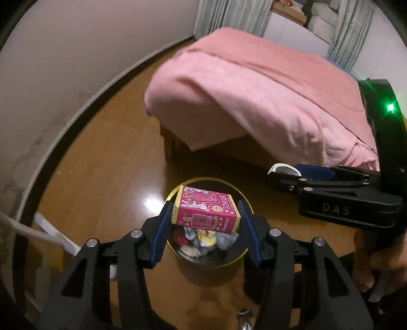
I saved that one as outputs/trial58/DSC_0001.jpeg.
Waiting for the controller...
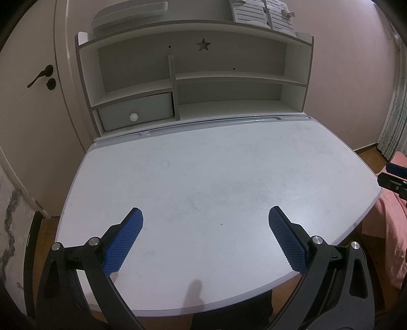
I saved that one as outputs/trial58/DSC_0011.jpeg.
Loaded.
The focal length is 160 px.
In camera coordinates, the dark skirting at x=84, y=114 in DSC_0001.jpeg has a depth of 68.7 centimetres.
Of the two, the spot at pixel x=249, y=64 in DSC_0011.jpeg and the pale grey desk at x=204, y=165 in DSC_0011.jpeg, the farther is the spot at pixel x=249, y=64 in DSC_0011.jpeg.
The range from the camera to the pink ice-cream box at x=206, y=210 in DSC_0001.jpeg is 10.6 centimetres.
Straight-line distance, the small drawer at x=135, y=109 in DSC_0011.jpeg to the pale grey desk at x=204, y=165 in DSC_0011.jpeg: 27.2 centimetres.
